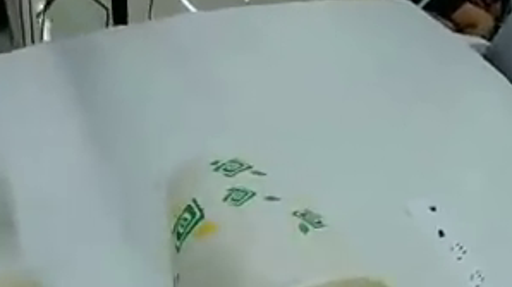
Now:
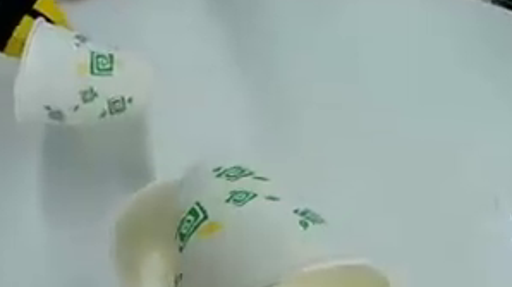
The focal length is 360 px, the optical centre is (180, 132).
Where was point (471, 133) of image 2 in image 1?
[367, 139]
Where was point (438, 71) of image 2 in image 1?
[320, 86]
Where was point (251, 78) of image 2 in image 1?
[106, 150]
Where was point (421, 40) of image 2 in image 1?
[298, 60]
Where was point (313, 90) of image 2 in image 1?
[172, 146]
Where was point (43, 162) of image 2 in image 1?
out of view
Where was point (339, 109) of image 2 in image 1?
[201, 159]
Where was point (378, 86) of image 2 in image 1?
[247, 123]
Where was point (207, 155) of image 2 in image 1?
[65, 237]
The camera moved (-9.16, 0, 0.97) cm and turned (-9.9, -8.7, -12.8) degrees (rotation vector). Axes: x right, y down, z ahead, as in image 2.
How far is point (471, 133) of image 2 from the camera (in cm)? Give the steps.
Match in image 1: (367, 139)
Lens distortion: too large to triangulate
Depth: about 36.4 cm
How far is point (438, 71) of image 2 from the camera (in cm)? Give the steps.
Match in image 1: (320, 86)
Lens distortion: too large to triangulate
Depth: about 42.3 cm
